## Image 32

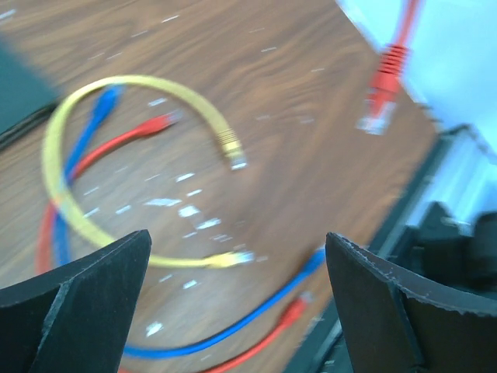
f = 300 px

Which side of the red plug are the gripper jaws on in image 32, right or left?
right
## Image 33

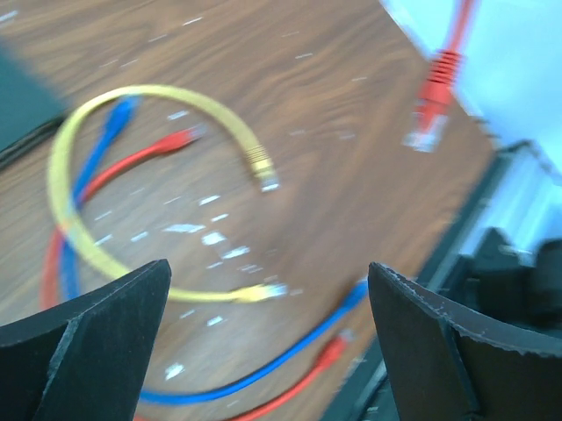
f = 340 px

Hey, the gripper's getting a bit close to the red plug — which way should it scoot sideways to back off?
right
